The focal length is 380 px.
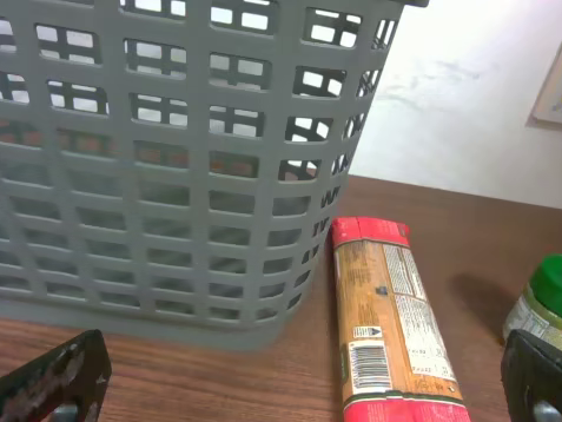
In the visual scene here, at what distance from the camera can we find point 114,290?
266 millimetres

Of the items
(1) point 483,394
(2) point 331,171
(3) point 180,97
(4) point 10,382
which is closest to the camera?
(4) point 10,382

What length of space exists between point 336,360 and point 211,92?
0.229 m

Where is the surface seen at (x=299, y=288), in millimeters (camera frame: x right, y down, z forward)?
(14, 56, 276)

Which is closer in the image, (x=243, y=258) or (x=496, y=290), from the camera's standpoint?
(x=243, y=258)

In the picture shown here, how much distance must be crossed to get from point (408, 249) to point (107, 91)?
1.066 feet

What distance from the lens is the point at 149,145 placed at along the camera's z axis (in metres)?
0.196

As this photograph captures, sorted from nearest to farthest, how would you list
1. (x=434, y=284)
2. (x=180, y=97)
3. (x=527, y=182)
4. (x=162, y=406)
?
(x=180, y=97) → (x=162, y=406) → (x=434, y=284) → (x=527, y=182)

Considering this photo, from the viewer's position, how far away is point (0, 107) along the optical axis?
0.615ft

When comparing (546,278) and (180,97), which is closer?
(180,97)

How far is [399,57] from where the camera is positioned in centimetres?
52.7

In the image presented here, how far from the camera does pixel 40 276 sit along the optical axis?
267 millimetres

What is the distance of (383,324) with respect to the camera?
299mm

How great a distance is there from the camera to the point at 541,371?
69mm

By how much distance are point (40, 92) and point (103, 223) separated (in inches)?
3.11

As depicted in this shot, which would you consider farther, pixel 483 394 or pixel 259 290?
pixel 483 394

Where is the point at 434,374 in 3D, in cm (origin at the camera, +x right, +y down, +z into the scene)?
(10.9, 11.6, 26.3)

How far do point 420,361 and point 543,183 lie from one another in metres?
0.489

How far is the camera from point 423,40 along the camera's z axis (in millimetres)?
512

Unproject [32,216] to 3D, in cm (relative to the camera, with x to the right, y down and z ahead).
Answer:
(-14.5, 0.3, 23.3)

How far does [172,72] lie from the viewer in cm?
17.5

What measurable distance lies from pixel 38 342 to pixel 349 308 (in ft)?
0.776

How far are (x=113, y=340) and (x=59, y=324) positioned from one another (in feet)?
0.140
